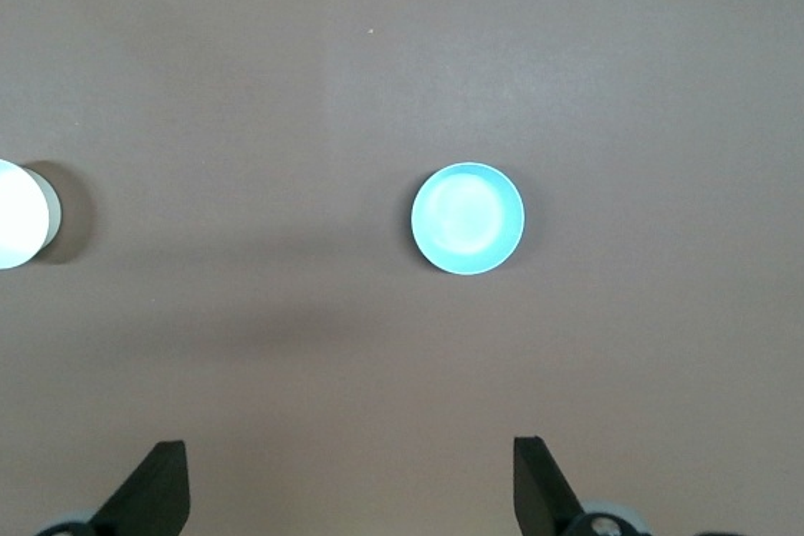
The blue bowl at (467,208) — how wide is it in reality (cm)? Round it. 12cm
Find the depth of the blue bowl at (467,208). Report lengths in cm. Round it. 63cm
